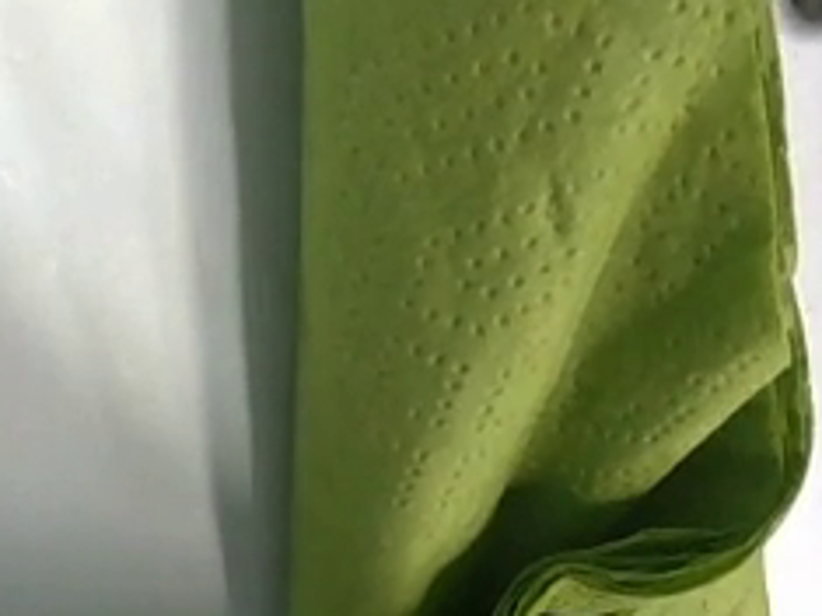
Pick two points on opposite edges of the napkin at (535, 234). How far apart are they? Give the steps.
True size: about 3.7 cm
Edge pixels: (302, 234), (788, 234)
Size in the image = 788 - 302 = 486 px
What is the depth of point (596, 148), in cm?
9.6
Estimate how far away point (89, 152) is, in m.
0.084
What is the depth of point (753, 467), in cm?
12.6
